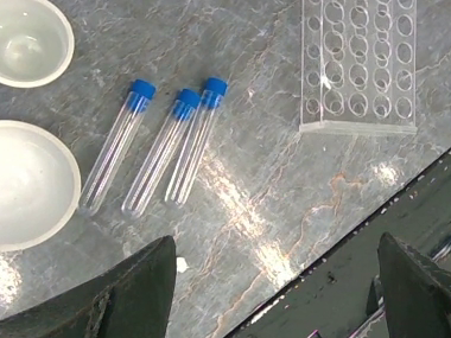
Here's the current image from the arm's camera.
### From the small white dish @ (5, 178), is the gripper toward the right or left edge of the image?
right

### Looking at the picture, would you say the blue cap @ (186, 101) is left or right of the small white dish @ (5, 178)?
right

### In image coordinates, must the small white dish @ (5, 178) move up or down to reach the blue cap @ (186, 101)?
up

